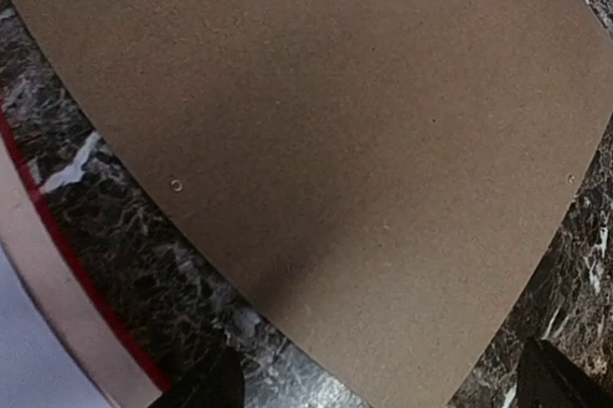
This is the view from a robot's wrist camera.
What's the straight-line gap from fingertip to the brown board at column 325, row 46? 134 mm
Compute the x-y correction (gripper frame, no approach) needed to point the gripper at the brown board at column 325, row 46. left 23 mm / up 52 mm
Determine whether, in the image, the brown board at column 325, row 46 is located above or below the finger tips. above
